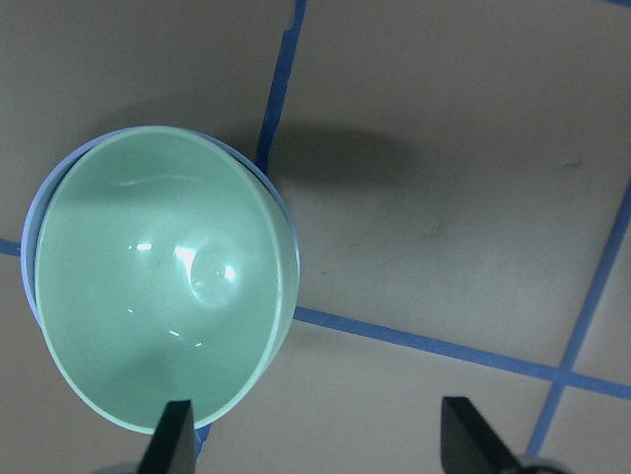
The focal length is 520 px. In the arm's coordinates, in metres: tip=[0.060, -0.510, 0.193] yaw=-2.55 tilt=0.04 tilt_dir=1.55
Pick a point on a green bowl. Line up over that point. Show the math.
Green bowl: at (161, 275)
Going straight down, the gripper lands at: (301, 277)
Error right in the image ≈ -0.092 m
Error up in the image ≈ 0.005 m
Image right, in the arm's axes = (cos(yaw), sin(yaw)) = (cos(-2.55), sin(-2.55)) = (-0.830, -0.558)
Image up, in the arm's axes = (-sin(yaw), cos(yaw)) = (0.558, -0.830)
Move = error right × image right + error up × image up = -0.092 × (-0.830, -0.558) + 0.005 × (0.558, -0.830) = (0.079, 0.047) m
New position = tip + move = (0.060, -0.510) + (0.079, 0.047) = (0.139, -0.463) m
Distance to move = √(0.079² + 0.047²) = 0.092 m
Lined up before moving (within 0.02 m)? 0.092 ≥ 0.02, so no
